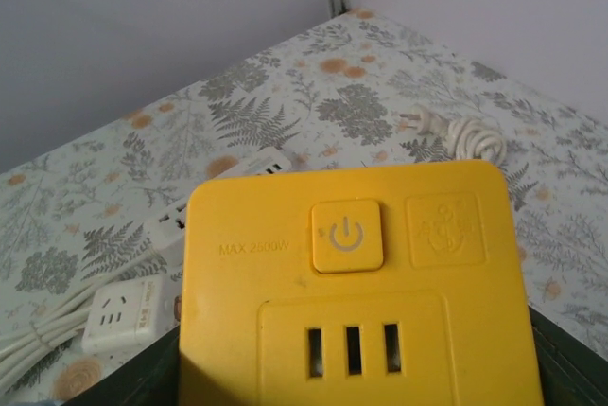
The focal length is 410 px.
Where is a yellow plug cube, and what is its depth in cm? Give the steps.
Pixel: (355, 304)
Edge pixels: (184, 284), (522, 283)
Size in the image = sqrt((522 - 184)**2 + (284 - 283)**2) = 338 px
Real size ~ 5.7 cm
Distance from the camera = focal length * real size / size in the image = 410 * 5.7 / 338 = 6.9 cm
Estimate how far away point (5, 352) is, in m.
0.331
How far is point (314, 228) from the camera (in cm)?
6.9
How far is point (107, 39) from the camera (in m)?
0.564
